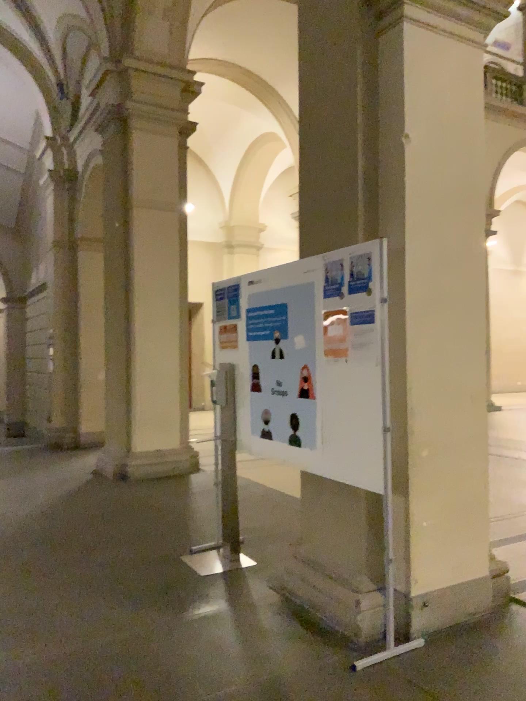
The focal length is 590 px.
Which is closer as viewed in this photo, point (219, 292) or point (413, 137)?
point (413, 137)

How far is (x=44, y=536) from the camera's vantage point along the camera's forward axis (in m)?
4.43

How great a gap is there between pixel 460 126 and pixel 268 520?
320cm

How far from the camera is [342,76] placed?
3064 mm

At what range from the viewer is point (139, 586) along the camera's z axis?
11.5 feet

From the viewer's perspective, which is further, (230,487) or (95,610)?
(230,487)

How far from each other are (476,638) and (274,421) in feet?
4.99

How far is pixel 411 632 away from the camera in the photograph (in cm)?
285

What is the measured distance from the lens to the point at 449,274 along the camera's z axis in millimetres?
3045

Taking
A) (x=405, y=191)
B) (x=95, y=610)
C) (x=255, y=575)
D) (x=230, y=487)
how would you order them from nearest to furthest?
(x=405, y=191)
(x=95, y=610)
(x=255, y=575)
(x=230, y=487)

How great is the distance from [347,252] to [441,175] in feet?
2.13

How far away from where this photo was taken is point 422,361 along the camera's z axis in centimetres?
294

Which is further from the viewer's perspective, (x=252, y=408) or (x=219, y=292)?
(x=219, y=292)

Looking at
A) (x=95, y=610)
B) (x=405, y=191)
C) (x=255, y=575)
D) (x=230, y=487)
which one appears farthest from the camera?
(x=230, y=487)

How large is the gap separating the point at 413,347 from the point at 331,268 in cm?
57

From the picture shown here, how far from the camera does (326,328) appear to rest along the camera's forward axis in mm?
2977

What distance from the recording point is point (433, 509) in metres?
2.95

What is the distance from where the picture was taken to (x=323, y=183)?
3.18 metres

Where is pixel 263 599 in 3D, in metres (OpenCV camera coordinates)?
(0.01, 1.45, 3.29)

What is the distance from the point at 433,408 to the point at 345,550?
2.80 feet

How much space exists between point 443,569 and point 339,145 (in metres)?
2.26

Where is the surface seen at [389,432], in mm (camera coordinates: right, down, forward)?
(601, 425, 2766)

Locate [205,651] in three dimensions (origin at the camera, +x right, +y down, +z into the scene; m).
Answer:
(-0.26, 1.44, 2.73)
